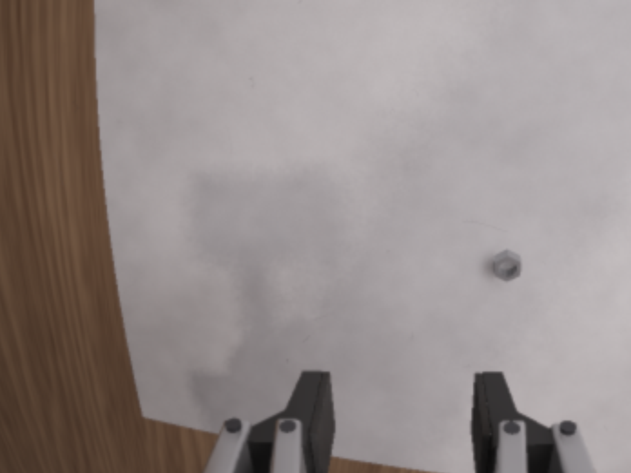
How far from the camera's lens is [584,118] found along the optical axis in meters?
0.233

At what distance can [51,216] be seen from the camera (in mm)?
323

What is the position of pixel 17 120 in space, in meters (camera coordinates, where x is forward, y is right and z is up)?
(0.297, -0.164, 0.065)

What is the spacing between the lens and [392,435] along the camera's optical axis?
348 millimetres

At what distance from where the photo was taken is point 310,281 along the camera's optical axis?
0.304 metres

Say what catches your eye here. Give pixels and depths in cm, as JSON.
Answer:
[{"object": "nut", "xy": [501, 260], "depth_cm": 26.7}]

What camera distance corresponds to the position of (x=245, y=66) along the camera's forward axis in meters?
0.256

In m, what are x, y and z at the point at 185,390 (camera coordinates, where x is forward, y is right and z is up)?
(0.365, -0.084, -0.096)

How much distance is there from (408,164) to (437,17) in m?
0.067

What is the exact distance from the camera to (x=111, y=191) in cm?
30.3

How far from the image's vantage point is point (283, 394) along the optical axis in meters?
0.348

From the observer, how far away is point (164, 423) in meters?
0.390
